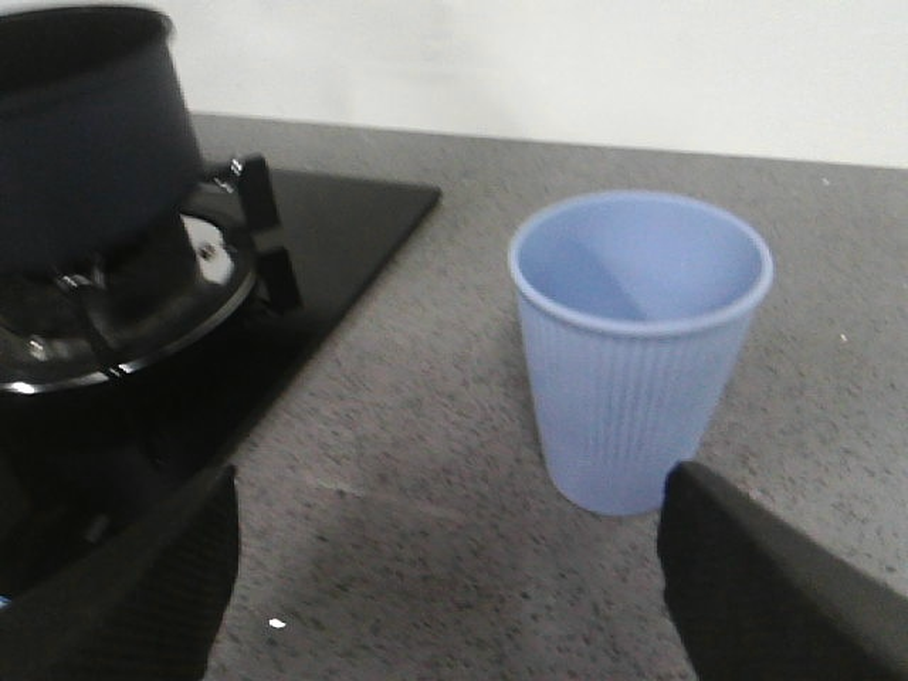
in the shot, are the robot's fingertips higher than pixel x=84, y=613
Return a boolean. true
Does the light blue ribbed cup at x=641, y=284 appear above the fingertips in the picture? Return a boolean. true
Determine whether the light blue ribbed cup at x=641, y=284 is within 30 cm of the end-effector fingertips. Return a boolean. true
